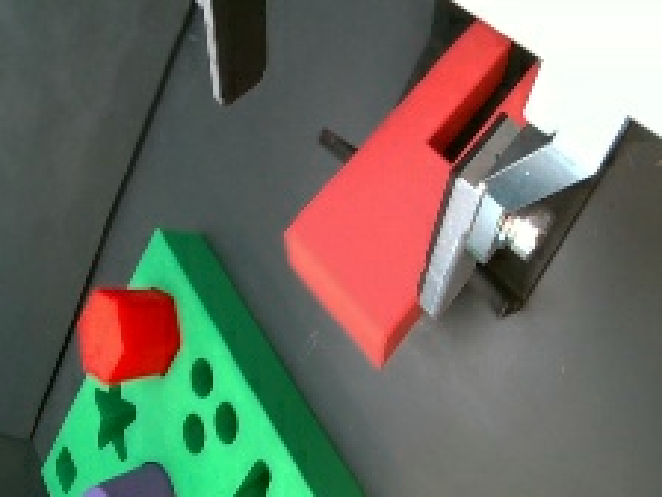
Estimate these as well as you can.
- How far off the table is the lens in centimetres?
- 30.2 cm
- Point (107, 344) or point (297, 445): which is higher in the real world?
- point (107, 344)
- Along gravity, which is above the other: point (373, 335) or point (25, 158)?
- point (373, 335)
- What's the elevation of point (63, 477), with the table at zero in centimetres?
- 4.4 cm
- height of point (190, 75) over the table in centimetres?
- 0.0 cm
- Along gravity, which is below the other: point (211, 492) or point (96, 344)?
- point (211, 492)
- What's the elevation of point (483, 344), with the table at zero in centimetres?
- 0.0 cm
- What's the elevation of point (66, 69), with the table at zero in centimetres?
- 6.3 cm
